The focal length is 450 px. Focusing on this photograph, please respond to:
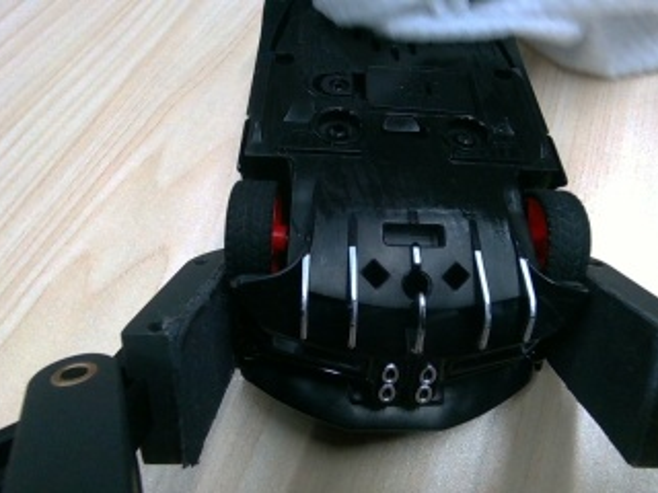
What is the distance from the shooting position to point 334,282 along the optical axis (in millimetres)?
68

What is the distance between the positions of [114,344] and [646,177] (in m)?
0.151

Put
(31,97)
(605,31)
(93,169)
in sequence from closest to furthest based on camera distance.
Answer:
(605,31) → (93,169) → (31,97)

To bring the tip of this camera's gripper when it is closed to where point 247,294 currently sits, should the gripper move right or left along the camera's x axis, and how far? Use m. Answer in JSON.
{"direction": "left", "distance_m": 0.028}

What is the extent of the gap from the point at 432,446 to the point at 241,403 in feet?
0.147

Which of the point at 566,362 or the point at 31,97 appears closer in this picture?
the point at 566,362

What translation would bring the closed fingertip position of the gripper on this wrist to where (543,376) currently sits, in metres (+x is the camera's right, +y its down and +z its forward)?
(0.031, 0.021, -0.019)

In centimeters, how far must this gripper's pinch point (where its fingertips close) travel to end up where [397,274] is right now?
4.4

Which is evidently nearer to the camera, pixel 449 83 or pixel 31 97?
pixel 449 83

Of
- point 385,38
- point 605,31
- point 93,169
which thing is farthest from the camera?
point 93,169

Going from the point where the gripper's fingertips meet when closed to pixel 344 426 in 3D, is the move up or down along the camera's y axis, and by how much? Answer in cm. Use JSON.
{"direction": "down", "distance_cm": 2.4}

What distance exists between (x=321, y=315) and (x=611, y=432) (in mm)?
51

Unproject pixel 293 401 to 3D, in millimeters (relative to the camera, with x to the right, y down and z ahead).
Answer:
(-6, 28, 80)

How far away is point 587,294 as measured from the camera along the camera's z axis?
72 mm

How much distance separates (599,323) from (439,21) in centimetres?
7.4

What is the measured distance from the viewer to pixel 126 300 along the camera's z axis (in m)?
0.123

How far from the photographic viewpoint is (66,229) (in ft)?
0.452

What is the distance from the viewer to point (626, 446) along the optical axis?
6.7 cm

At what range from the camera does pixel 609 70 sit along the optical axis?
0.135m

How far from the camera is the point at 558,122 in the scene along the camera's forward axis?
0.437ft

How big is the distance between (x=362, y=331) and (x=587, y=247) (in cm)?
4.1

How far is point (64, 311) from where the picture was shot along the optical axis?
12.4 cm

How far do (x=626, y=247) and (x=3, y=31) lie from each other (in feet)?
0.801

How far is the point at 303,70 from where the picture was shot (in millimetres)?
94

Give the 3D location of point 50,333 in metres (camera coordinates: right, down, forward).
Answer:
(-0.074, 0.023, 0.122)

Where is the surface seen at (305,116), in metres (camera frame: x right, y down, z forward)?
(-0.004, -0.025, 0.086)

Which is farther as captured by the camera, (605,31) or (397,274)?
(605,31)
